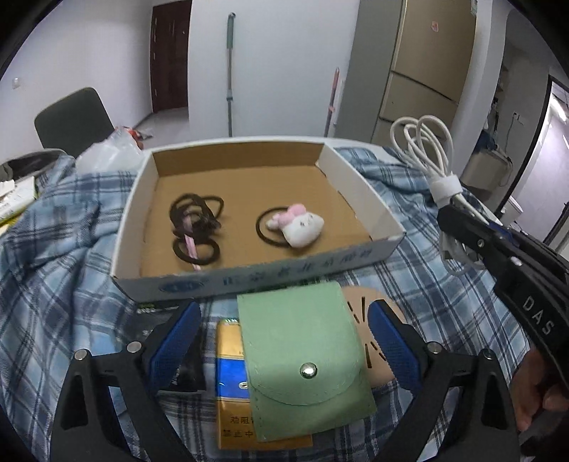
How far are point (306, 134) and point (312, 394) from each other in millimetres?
1444

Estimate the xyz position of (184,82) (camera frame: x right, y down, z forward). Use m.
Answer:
(-1.649, -2.600, 2.645)

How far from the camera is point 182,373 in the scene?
0.10 m

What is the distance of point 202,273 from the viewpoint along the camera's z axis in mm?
128

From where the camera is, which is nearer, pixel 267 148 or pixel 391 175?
pixel 267 148

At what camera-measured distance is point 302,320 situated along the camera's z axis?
12.5cm

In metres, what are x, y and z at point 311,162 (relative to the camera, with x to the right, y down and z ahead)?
(0.039, -0.113, 0.304)

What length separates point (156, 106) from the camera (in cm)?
281.8

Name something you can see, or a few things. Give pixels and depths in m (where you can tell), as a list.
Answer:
- white plush hair tie (302,224)
- tan slotted disc (375,374): 0.114 m
- shallow cardboard box (359,185): 0.236 m
- green snap pouch (306,363): 0.105 m
- bundled white cable (426,142)
- yellow-and-blue pack (230,391): 0.098 m

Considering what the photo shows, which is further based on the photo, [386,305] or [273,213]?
[273,213]

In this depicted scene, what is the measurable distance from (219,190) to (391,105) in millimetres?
961

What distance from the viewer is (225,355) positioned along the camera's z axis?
4.48 inches

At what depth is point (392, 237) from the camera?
0.570 feet

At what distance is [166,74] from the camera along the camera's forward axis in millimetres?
2436

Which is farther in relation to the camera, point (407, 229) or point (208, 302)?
point (407, 229)

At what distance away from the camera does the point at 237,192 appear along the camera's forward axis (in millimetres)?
244

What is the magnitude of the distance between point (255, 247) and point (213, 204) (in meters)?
0.07

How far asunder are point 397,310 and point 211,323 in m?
0.14
